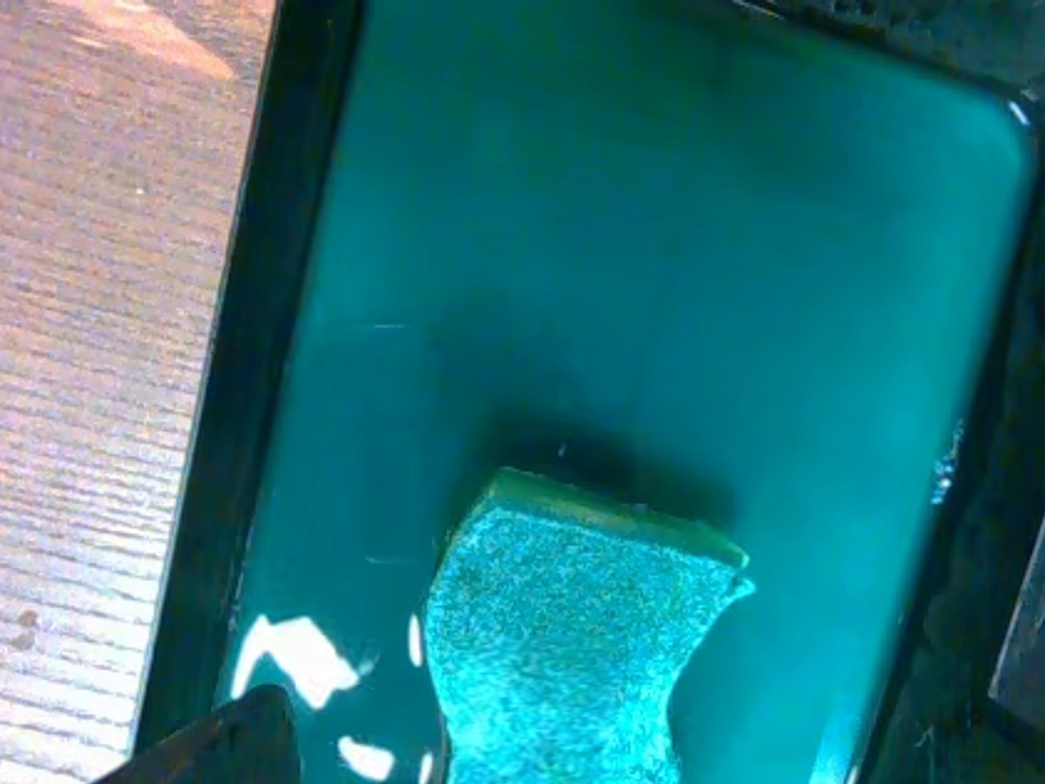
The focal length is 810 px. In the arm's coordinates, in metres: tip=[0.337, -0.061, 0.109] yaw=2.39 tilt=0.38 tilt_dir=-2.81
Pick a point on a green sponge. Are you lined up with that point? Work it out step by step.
Green sponge: pixel (589, 584)
Where the gripper would land: (541, 547)
Offset right in the image ≈ 0.012 m
Offset up in the image ≈ -0.010 m
Image right, in the arm's axes = (cos(yaw), sin(yaw)) = (cos(2.39), sin(2.39)) = (-0.731, 0.683)
Image up, in the arm's axes = (-sin(yaw), cos(yaw)) = (-0.683, -0.731)
Move = offset right * image right + offset up * image up = 0.012 * (-0.731, 0.683) + (-0.010) * (-0.683, -0.731) = (-0.002, 0.016) m
New position = tip + move = (0.337, -0.061) + (-0.002, 0.016) = (0.335, -0.045) m
Length of the move = sqrt((-0.002)^2 + 0.016^2) = 0.016 m
Lined up (within 0.02 m)? 0.016 < 0.02, so yes
